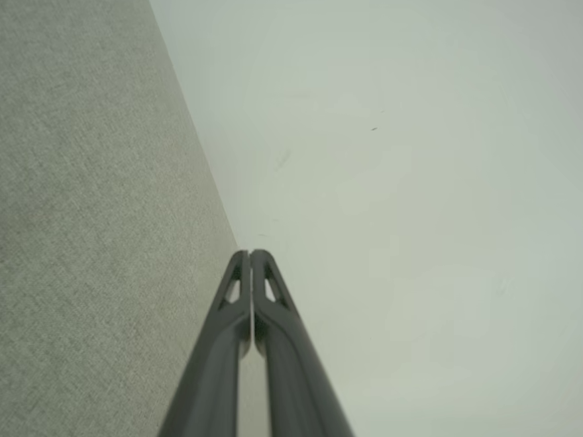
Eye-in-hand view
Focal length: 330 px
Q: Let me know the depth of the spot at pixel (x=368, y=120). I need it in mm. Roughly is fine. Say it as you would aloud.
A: five hundred thirty millimetres
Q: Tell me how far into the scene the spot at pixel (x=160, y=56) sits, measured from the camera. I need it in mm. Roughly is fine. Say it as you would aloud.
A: two hundred seventy-five millimetres
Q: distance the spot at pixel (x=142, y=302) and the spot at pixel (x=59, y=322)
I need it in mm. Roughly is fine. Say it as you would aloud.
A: fifty-nine millimetres
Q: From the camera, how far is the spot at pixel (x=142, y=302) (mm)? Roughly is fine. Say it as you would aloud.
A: one hundred eighty-nine millimetres
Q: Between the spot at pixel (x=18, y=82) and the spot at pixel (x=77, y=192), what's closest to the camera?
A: the spot at pixel (x=18, y=82)
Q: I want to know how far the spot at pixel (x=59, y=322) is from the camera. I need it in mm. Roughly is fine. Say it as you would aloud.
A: one hundred thirty-one millimetres
